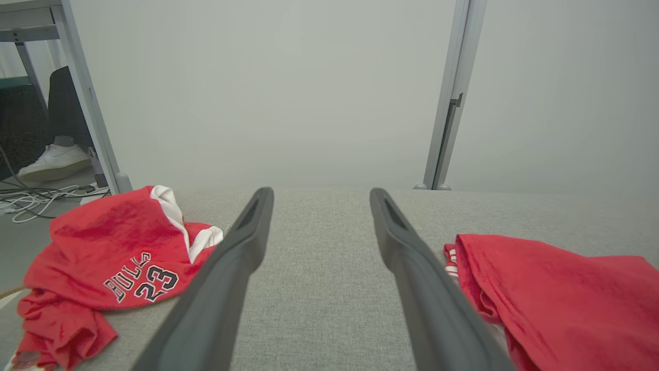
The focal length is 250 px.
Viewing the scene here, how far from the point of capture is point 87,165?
51.12 inches

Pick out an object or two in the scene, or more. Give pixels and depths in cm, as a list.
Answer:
- jersey (113, 257): 25.6 cm
- shoe (54, 161): 116.5 cm
- garment (557, 289): 20.7 cm

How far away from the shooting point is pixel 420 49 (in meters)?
0.603

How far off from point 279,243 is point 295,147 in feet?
1.497

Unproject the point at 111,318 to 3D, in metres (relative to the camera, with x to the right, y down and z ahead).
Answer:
(-0.199, 0.126, 0.219)

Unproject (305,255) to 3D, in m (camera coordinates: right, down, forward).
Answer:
(-0.028, 0.087, 0.290)

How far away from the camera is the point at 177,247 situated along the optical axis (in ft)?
0.890

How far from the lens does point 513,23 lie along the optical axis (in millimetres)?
567

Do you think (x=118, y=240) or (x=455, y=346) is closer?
(x=455, y=346)

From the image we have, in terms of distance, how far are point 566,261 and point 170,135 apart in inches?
34.90

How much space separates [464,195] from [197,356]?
47.2 centimetres

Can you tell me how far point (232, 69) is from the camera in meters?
0.648

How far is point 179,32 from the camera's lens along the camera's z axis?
61.6cm

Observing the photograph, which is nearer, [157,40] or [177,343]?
[177,343]

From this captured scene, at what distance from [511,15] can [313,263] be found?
0.702 m

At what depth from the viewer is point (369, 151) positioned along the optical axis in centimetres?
72.2

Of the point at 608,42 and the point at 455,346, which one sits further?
the point at 608,42

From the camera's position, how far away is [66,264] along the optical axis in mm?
224
